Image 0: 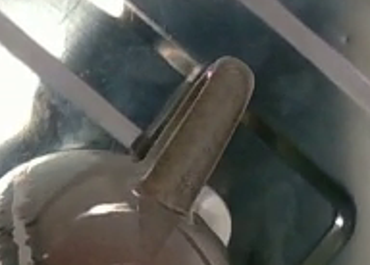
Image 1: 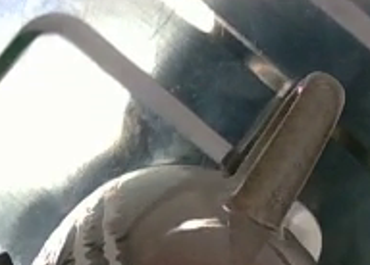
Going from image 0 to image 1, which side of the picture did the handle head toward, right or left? Right
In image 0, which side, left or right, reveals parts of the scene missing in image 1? Right
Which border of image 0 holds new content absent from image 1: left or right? Right
